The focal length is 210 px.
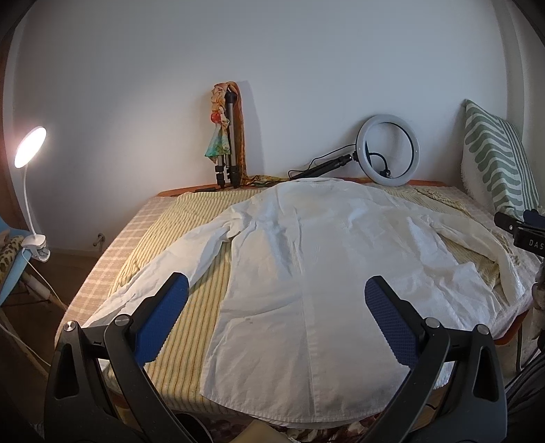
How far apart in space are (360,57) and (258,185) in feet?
1.791

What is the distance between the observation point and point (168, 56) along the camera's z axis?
451mm

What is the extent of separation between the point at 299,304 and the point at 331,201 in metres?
0.306

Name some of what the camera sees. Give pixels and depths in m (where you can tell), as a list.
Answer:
- white shirt (336, 274): 0.305 m
- folded tripod (232, 135): 0.567 m
- lit clip lamp (31, 145)

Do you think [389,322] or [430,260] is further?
[430,260]

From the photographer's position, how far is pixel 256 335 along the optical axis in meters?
0.220

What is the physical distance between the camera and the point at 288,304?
26.0 centimetres

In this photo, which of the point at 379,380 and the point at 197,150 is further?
the point at 197,150

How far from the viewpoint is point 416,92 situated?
0.530m

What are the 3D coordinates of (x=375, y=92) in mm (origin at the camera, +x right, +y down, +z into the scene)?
(335, -426, 546)

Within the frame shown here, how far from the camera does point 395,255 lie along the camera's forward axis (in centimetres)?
33.0

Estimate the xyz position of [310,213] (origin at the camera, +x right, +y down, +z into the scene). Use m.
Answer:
(0.083, -0.018, 0.460)

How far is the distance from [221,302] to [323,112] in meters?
0.595

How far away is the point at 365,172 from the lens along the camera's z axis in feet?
2.068

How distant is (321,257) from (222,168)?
41.8 cm

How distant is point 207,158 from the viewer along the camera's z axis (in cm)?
63.0

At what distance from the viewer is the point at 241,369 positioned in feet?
0.598

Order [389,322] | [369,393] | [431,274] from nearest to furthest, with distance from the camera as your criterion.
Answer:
1. [389,322]
2. [369,393]
3. [431,274]
